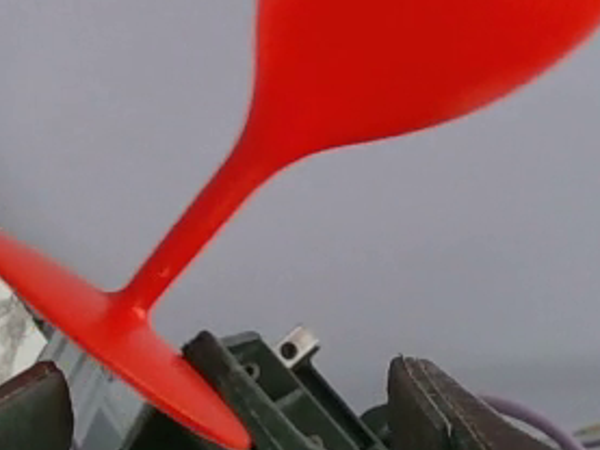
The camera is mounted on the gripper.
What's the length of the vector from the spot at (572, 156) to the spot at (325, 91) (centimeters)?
55.5 cm
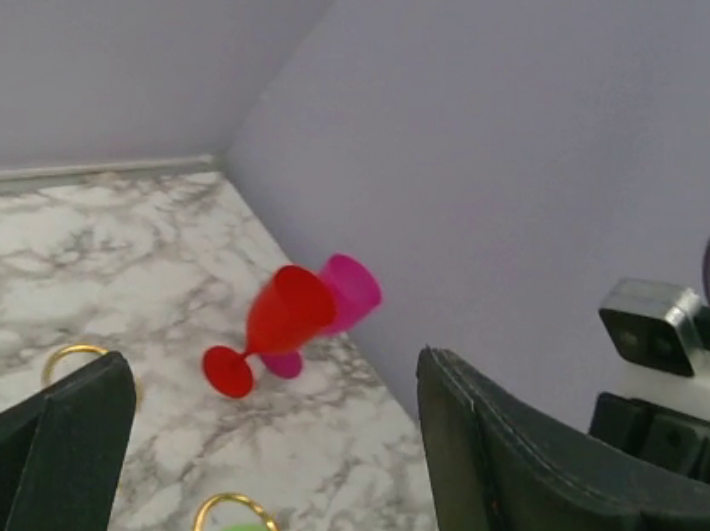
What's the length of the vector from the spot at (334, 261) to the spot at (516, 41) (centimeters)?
36.5 cm
